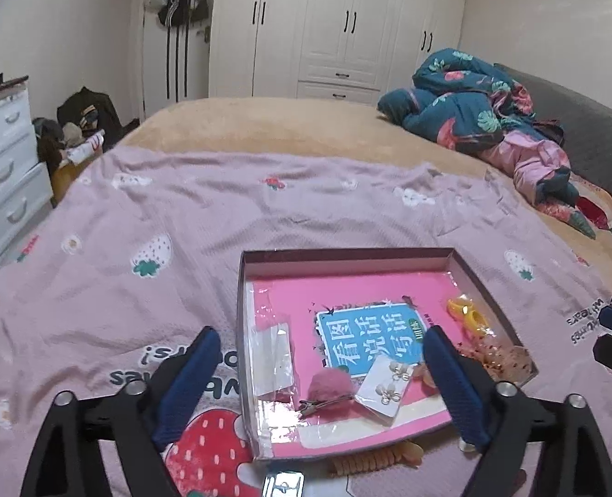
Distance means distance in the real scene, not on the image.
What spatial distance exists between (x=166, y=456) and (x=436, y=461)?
231 millimetres

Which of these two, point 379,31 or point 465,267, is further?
point 379,31

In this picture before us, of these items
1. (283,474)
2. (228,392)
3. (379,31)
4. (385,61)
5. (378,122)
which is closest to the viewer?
(283,474)

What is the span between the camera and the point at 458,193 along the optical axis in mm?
614

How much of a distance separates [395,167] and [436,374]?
63.1cm

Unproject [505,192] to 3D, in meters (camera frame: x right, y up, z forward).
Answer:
(0.559, 0.164, 0.647)

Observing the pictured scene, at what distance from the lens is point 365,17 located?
1.874 m

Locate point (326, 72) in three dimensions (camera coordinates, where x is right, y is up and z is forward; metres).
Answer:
(0.166, 1.598, 2.209)

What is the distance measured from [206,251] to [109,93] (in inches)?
108.64

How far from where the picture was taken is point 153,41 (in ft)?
6.853

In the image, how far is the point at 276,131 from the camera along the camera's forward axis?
0.874 meters

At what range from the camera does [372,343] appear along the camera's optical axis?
279 millimetres

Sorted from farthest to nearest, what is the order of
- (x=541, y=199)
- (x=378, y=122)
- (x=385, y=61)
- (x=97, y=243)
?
(x=385, y=61) → (x=378, y=122) → (x=541, y=199) → (x=97, y=243)

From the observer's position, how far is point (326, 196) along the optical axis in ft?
1.639

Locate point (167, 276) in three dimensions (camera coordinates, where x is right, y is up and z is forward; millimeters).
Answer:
(-166, -32, 310)

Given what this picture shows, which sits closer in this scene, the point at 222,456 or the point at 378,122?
the point at 222,456

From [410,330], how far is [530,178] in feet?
2.662

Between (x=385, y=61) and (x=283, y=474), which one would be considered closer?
(x=283, y=474)

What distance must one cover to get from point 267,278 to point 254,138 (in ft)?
1.943

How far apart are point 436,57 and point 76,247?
1598 millimetres

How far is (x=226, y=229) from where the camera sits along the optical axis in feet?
1.289

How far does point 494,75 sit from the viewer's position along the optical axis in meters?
0.947

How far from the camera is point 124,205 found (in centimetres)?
41.3
